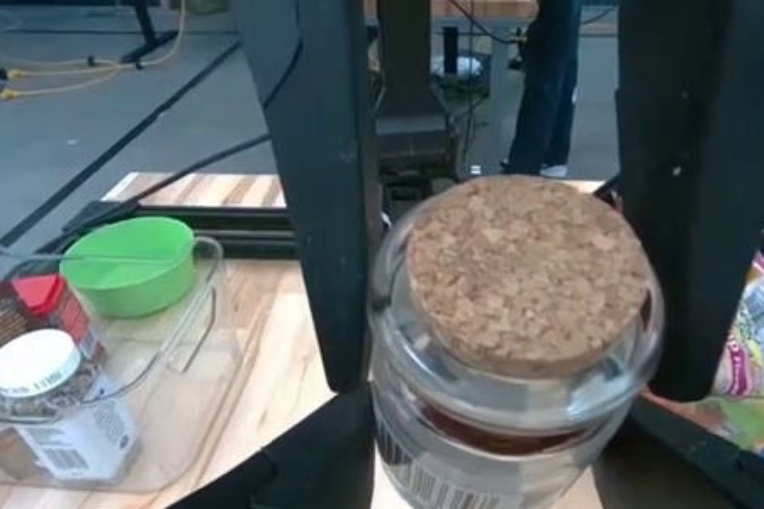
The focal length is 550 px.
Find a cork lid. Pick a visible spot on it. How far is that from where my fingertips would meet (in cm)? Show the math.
Where the fingertips would meet: pixel (489, 407), depth ≈ 11.0 cm
Cork lid: pixel (527, 257), depth ≈ 6.8 cm
Ahead = object depth − fingertip depth = 6.8 − 11.0 = -4.2 cm
Right of the fingertips ≈ 0.1 cm
Down from the fingertips ≈ -2.6 cm
Total distance = √(ahead² + right² + down²) = √((-4.2)² + 0.1² + (-2.6)²) = 4.9 cm
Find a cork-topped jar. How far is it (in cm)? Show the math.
Position in the image: (515, 296)
Opposite edges: (374, 353), (656, 353)
Apparent size = 656 − 374 = 282 px
Real size ≈ 3.5 cm
Depth = focal length × real size ÷ apparent size = 550 × 3.5 ÷ 282 = 6.8 cm
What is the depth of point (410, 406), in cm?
7.5
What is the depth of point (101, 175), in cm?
254.1
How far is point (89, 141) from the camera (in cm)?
283.5
